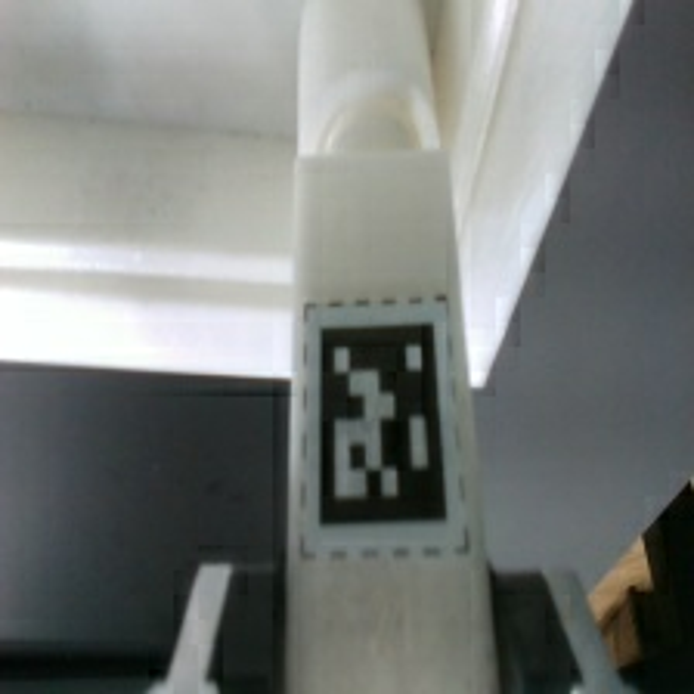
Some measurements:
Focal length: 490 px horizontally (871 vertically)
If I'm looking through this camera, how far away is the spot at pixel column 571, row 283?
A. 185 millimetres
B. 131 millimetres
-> A
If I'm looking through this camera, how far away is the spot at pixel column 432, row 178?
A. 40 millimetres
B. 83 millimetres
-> B
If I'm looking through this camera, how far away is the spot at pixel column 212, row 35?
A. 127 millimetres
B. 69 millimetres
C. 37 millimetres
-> A
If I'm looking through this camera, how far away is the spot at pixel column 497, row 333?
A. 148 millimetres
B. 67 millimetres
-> A
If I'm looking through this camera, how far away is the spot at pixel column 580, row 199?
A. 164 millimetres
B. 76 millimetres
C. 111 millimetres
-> A
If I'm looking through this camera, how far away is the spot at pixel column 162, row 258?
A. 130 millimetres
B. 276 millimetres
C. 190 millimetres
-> A
